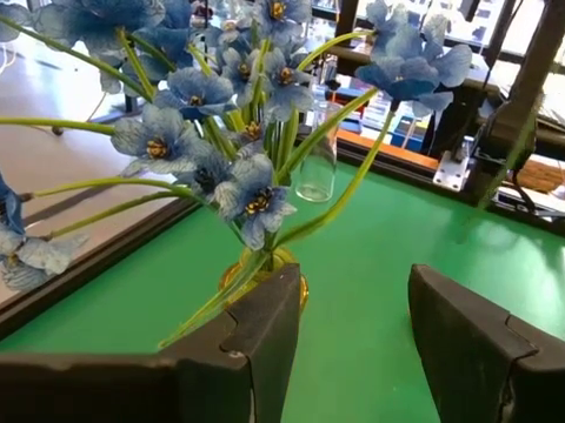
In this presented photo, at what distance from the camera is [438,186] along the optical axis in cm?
66.0

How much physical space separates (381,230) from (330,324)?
206 mm

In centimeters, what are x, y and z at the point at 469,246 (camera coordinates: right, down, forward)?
(27.7, 5.2, 54.0)

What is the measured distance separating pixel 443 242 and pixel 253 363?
537mm

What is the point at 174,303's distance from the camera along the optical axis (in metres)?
0.389

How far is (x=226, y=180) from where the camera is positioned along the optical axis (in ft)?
0.506

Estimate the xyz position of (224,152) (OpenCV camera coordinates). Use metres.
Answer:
(-0.024, -0.025, 0.164)

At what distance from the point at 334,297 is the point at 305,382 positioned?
112 millimetres

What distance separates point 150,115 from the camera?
0.135 m

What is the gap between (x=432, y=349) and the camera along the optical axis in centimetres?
8.3

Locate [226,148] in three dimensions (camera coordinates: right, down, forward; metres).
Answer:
(-0.023, -0.027, 0.165)

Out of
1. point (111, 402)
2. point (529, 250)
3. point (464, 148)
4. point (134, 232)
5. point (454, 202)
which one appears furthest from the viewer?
point (464, 148)

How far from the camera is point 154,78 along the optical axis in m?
0.181

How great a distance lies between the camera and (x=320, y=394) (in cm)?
32.0

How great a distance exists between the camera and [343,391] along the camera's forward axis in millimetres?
324

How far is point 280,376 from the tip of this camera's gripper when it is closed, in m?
0.038

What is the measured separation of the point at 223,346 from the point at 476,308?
0.159ft

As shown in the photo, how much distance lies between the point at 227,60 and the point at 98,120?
3.017 meters

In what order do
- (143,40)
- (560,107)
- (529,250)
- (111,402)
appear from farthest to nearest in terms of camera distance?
(560,107), (529,250), (143,40), (111,402)

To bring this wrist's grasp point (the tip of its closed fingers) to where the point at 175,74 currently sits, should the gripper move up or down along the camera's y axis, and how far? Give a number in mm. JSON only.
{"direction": "up", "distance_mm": 76}

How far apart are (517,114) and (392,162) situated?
0.235 meters

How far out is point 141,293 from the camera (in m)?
0.395

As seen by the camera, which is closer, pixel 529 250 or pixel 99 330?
pixel 99 330

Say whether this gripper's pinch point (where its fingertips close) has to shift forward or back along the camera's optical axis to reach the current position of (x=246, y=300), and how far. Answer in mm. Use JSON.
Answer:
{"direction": "back", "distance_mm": 28}

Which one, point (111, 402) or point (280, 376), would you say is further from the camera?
point (280, 376)

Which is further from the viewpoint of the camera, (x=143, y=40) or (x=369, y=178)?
(x=369, y=178)

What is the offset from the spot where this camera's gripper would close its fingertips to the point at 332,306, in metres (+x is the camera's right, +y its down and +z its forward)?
(0.033, 0.082, 0.301)
